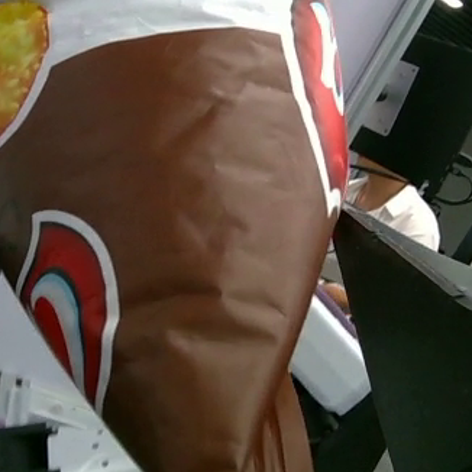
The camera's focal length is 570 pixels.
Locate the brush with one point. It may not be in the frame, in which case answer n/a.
n/a
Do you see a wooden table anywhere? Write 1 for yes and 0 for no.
0
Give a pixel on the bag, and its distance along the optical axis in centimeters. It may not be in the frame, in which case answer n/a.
<151, 180>, 9 cm
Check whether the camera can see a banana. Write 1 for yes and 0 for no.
0
